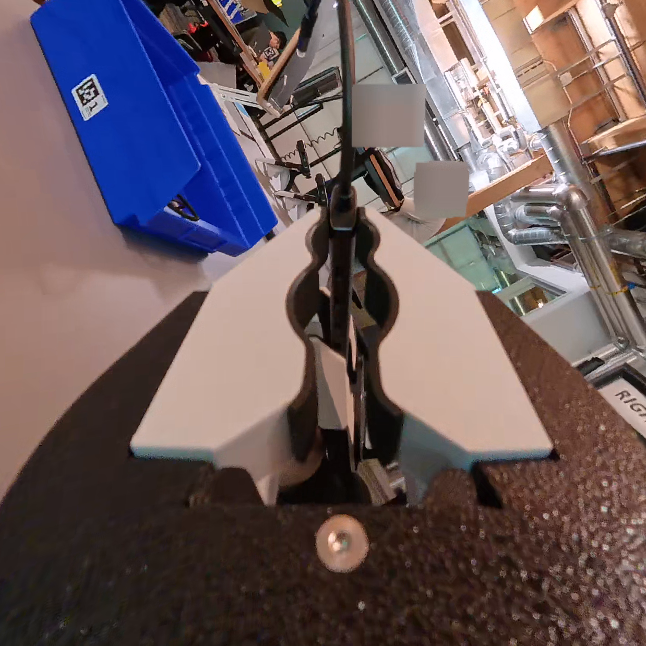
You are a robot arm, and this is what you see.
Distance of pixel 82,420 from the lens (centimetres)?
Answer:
7 cm
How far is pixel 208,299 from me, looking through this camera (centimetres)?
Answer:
10 cm
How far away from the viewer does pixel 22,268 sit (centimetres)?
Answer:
28 cm
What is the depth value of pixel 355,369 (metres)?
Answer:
0.29 m
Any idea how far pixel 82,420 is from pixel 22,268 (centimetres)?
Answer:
26 cm
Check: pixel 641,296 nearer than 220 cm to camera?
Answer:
no
